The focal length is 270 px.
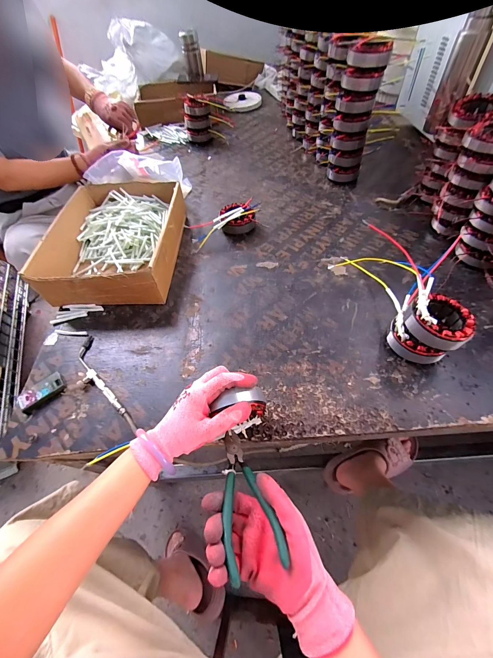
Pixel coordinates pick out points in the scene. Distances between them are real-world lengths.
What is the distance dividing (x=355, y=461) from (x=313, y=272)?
463 mm

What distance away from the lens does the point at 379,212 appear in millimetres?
678

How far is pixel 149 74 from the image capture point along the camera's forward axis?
1.119 meters

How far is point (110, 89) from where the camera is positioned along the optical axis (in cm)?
110.0

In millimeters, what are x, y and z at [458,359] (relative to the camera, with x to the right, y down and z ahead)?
(337, 49, 434)

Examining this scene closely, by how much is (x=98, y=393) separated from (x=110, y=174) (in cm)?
53.2

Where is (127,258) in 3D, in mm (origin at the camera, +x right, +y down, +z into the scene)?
(-263, -157, 604)

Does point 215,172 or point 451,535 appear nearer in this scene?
point 451,535

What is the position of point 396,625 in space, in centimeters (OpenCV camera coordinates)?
(18.9, 37.4, 34.3)

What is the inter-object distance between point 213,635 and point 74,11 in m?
2.443

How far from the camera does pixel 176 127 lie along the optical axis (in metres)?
0.996

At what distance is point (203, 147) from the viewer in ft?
3.099

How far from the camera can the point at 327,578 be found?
26.9cm

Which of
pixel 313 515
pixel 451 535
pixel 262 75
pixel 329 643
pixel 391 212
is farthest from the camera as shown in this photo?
pixel 262 75

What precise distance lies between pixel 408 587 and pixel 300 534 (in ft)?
0.799

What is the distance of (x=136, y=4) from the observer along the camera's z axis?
50.01 inches

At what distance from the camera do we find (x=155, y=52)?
1130 mm

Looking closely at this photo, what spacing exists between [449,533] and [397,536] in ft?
0.248

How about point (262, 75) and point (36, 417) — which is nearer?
point (36, 417)

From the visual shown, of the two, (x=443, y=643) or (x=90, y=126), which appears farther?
(x=90, y=126)

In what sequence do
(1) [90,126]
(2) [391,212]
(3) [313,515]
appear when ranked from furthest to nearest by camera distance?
(1) [90,126] → (3) [313,515] → (2) [391,212]

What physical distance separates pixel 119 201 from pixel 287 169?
0.494m

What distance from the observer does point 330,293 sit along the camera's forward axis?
1.753 ft
